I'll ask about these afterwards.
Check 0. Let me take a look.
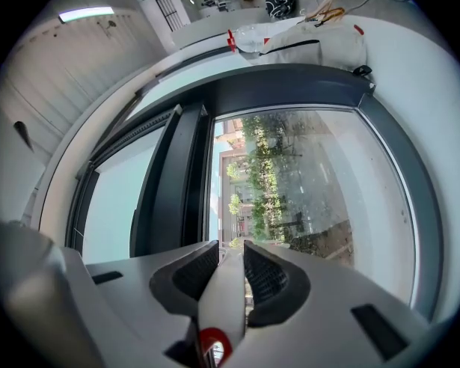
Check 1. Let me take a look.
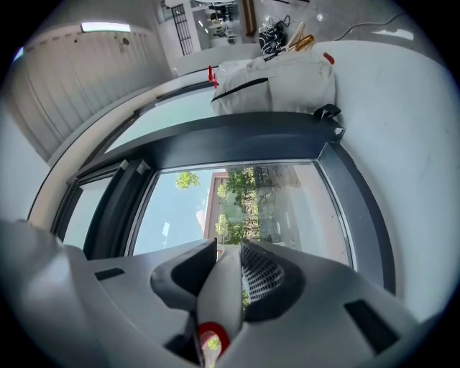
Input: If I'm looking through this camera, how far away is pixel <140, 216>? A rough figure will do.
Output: 287 mm
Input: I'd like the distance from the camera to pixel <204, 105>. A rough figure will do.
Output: 784 mm
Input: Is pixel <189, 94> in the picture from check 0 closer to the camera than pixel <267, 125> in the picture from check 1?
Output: nope
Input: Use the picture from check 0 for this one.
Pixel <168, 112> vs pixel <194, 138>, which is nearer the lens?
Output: pixel <194, 138>
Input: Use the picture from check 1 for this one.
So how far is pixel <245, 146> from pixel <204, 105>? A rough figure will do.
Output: 796 mm
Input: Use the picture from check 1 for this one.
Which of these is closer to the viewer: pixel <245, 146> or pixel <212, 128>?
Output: pixel <212, 128>
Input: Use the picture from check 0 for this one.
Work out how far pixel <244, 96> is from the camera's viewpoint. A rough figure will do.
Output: 295 mm
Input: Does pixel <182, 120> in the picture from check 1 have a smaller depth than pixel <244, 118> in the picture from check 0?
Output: nope
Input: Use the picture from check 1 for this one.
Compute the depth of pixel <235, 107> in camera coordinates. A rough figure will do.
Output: 292 mm
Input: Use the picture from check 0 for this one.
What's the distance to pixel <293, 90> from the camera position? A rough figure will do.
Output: 261 mm
